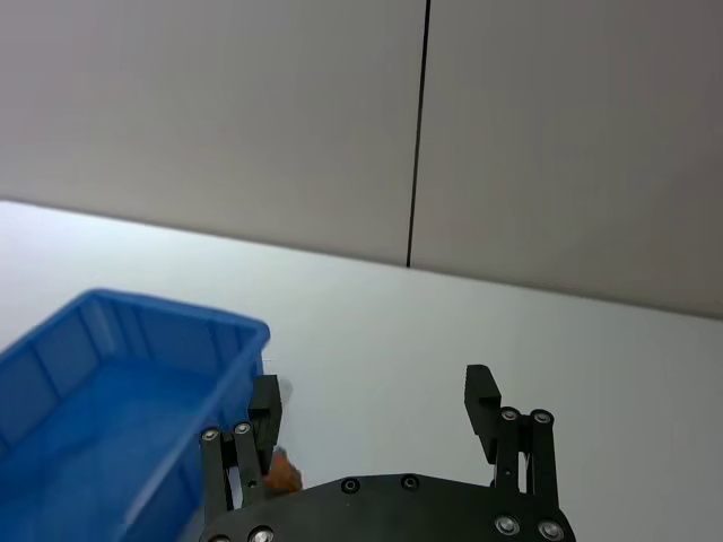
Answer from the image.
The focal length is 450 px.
Of the two, the spot at pixel (58, 23) and the spot at pixel (158, 480), the farther is the spot at pixel (58, 23).
The range from the camera to the spot at pixel (696, 309) is 47 centimetres.
The spot at pixel (526, 431) sits 15 centimetres from the camera.
The distance from the camera to the spot at pixel (191, 32) exceeds that to the spot at pixel (158, 370) by 9 centimetres.
From the lens, the spot at pixel (507, 267) is about 51 centimetres away.
As the crow flies, the spot at pixel (191, 32) to the spot at pixel (507, 267) is 44 centimetres.
